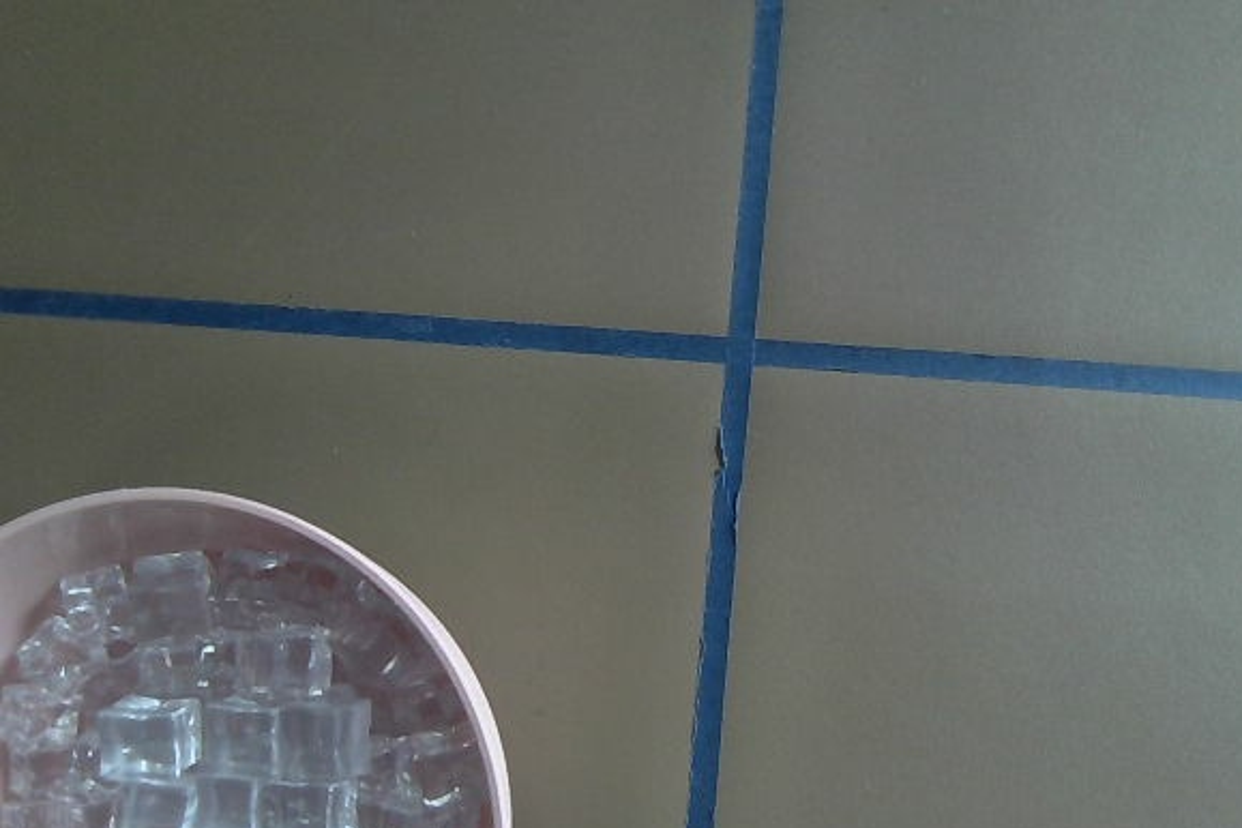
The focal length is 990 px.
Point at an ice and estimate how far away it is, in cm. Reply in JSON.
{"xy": [151, 738], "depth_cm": 31.5}
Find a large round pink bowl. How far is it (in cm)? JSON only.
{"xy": [93, 530], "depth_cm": 29.9}
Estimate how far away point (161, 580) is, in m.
0.326
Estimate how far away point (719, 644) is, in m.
0.368
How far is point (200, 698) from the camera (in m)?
0.323
